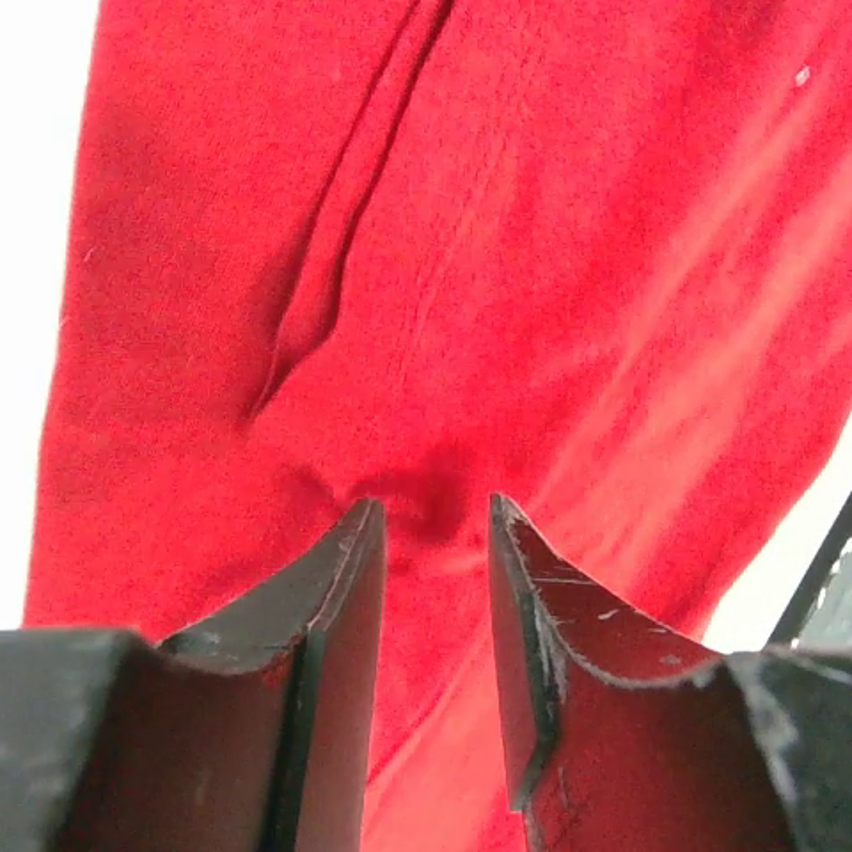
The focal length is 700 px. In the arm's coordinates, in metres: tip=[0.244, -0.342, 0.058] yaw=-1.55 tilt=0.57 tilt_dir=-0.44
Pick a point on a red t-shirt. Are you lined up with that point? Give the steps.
Red t-shirt: at (572, 258)
Going straight down, the gripper lands at: (404, 465)
Error right in the picture ≈ 0.044 m
Error up in the picture ≈ 0.049 m
Picture right, in the arm's axes = (cos(yaw), sin(yaw)) = (cos(-1.55), sin(-1.55)) = (0.021, -1.000)
Picture up, in the arm's axes = (-sin(yaw), cos(yaw)) = (1.000, 0.021)
Move = error right * picture right + error up * picture up = 0.044 * (0.021, -1.000) + 0.049 * (1.000, 0.021) = (0.050, -0.043) m
Goal = tip + move = (0.244, -0.342) + (0.050, -0.043) = (0.294, -0.385) m
Distance to move = sqrt(0.050^2 + (-0.043)^2) = 0.066 m
Lined up (within 0.02 m)? 0.066 >= 0.02, so no
